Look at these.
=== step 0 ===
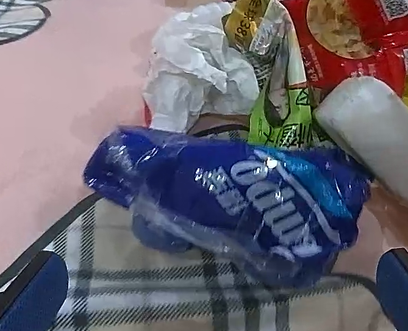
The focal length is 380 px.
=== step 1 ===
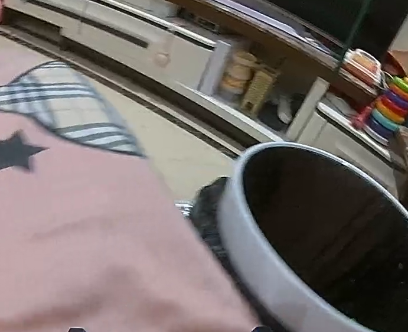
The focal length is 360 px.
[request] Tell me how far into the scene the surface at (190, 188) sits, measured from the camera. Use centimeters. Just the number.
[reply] 108.1
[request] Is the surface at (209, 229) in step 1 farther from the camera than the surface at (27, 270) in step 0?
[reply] yep
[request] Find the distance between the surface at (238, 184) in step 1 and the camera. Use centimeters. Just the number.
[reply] 23.9
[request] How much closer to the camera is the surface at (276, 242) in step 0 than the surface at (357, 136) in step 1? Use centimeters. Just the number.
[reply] 101.2
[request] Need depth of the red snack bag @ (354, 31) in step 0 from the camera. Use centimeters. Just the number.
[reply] 17.7
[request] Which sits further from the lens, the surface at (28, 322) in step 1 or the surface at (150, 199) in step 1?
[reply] surface at (150, 199) in step 1
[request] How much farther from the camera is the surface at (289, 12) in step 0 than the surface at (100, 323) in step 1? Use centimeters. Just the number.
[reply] 3.6
